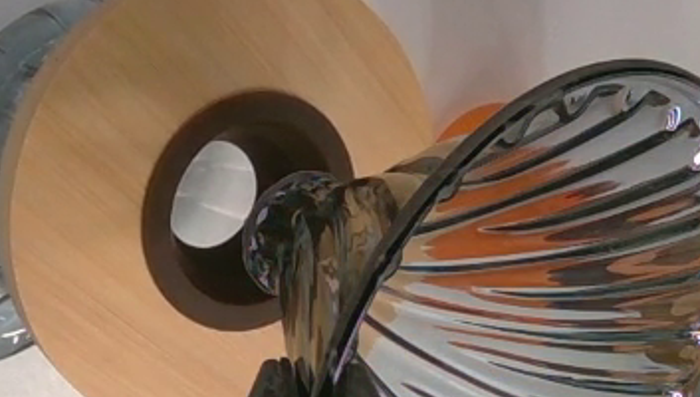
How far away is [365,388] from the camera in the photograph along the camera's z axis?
0.405 ft

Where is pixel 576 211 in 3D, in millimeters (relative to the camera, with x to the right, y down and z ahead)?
(44, 3, 169)

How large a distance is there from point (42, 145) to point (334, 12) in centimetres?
7.8

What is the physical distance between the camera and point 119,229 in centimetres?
19.3

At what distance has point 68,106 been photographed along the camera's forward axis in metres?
0.180

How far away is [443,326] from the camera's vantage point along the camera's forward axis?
0.183m

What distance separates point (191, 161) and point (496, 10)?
0.777ft

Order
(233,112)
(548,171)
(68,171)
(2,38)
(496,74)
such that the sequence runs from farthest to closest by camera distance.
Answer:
(496,74)
(2,38)
(233,112)
(68,171)
(548,171)

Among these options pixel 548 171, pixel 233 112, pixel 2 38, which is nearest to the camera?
pixel 548 171

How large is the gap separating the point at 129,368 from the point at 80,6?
13.4 cm

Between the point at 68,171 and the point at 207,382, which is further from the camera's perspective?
the point at 207,382

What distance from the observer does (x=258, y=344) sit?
0.729 feet

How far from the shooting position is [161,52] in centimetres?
19.0

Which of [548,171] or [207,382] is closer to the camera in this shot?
[548,171]

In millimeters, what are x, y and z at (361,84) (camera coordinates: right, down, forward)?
(3, -29, 224)

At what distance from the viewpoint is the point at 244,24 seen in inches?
7.89

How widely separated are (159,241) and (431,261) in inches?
2.57

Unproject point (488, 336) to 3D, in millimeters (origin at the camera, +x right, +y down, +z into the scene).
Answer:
(30, 30, 183)

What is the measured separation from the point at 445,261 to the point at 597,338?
1.45 inches

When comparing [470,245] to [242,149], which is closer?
[470,245]

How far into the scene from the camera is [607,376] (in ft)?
0.592

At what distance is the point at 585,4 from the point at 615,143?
11.78 inches

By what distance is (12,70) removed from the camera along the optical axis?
0.248m
